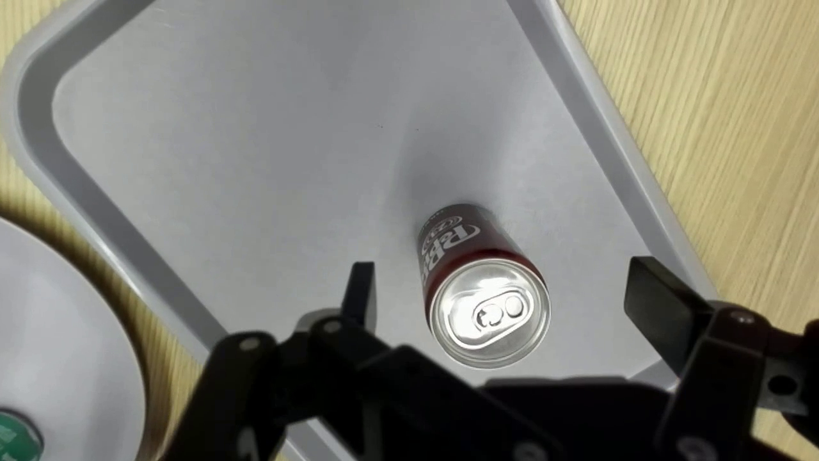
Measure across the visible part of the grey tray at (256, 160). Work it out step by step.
Real span ≈ 37.3 cm
Edge pixels: (31, 180), (663, 195)
Span in the image = √((663 - 31)² + (195 - 180)²) = 632 px
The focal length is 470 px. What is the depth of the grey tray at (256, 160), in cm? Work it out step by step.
Depth = focal length · real span / span in the image = 470 · 37.3 / 632 = 27.7 cm
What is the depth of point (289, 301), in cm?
31.5
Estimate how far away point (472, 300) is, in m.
0.205
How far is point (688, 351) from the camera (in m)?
0.128
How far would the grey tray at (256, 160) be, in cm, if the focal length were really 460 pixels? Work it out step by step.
Depth = focal length · real span / span in the image = 460 · 37.3 / 632 = 27.1 cm
